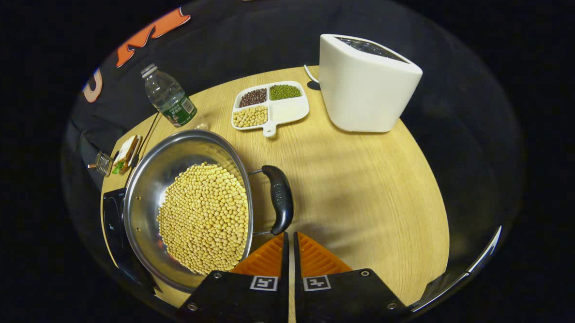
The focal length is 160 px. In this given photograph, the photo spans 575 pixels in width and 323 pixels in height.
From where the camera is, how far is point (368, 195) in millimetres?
184

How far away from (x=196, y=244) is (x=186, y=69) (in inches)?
24.37

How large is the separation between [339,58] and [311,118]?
0.471 ft

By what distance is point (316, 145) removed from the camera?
239mm

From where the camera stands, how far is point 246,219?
18.5cm

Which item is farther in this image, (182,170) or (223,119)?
(223,119)

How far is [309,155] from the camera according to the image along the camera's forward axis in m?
0.231

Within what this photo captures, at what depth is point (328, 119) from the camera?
0.266 meters

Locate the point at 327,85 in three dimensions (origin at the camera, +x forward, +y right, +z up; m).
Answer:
(0.228, 0.068, 0.148)

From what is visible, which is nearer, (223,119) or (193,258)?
(193,258)

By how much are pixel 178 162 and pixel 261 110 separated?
0.193 m

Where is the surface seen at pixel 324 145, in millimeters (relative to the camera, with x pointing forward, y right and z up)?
(237, 57, 28)

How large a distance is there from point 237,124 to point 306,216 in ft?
0.707

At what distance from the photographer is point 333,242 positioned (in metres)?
0.159

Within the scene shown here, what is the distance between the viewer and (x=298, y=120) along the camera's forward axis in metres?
0.275

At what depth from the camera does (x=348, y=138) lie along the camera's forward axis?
0.781 feet

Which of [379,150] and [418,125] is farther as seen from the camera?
[418,125]
